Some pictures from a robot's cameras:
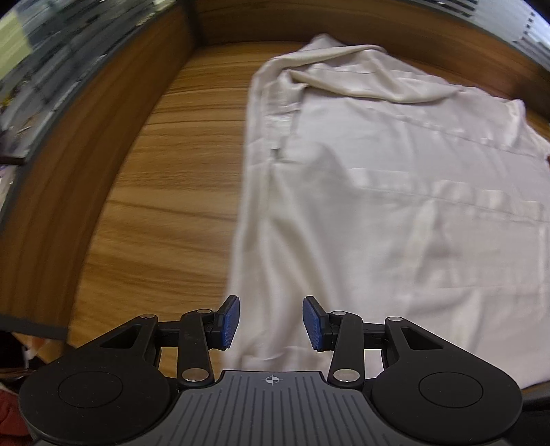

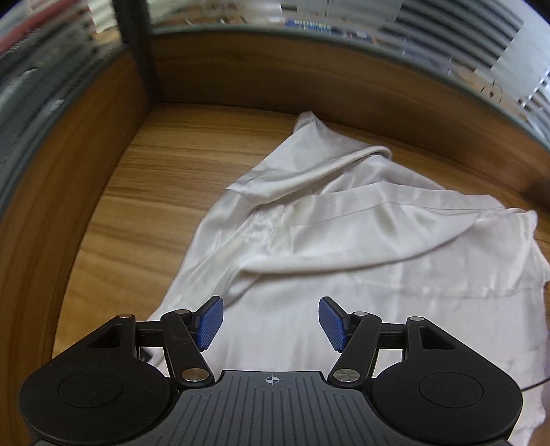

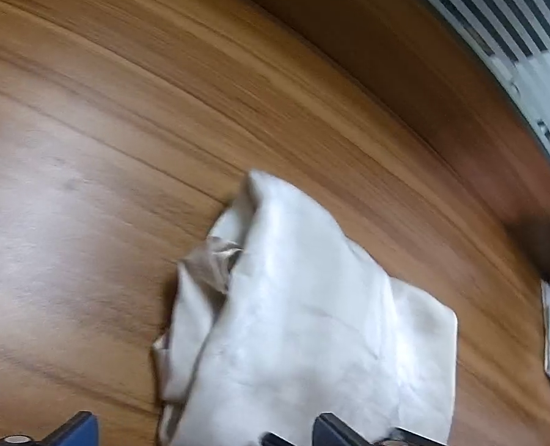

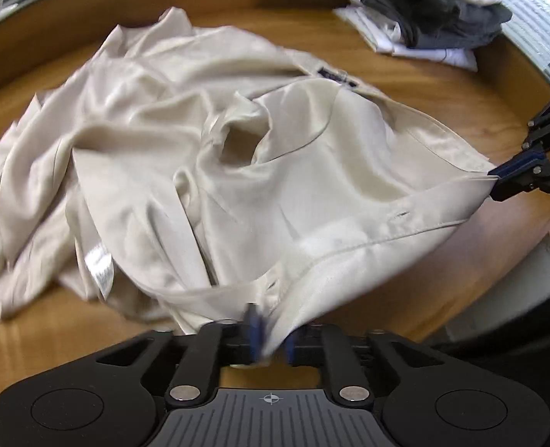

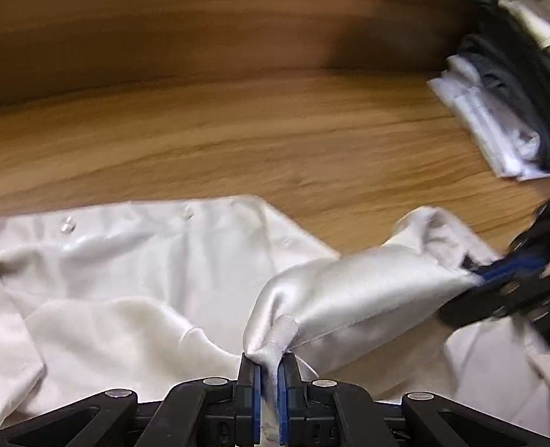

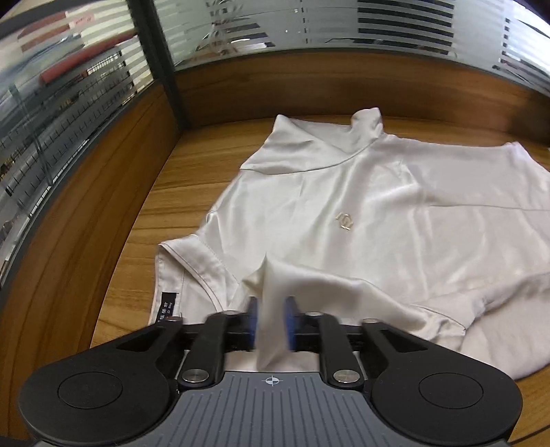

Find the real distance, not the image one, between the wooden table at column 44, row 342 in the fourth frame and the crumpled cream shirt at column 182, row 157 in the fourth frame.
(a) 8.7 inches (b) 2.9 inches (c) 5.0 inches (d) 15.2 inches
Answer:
a
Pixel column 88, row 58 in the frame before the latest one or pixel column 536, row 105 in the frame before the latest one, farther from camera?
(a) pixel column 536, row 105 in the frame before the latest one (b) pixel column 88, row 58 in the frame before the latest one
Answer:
a
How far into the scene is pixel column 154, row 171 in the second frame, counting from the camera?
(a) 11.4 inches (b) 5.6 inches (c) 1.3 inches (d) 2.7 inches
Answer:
a
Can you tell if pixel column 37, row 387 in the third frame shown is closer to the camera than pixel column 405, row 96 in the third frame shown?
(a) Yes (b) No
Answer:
a
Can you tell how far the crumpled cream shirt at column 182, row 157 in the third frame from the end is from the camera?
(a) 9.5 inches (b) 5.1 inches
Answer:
a
